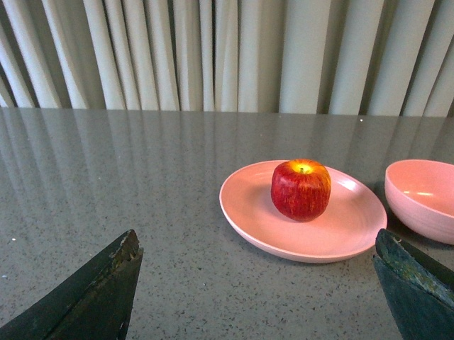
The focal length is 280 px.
Question: Looking at a transparency of this image from the side where it reads correctly, is the plate at (344,231) to the right or left?
Answer: Right.

Question: During a left-to-right gripper sweep in the camera's view, is the apple reached before or after the gripper's present spot?
Answer: After.

Question: Would pulling the plate at (344,231) to the left bring it closer to the centre of the photo?
Answer: Yes.

Question: Would a small pan to the left move the bowl at (418,184) closer to the edge of the picture?
Answer: Yes.

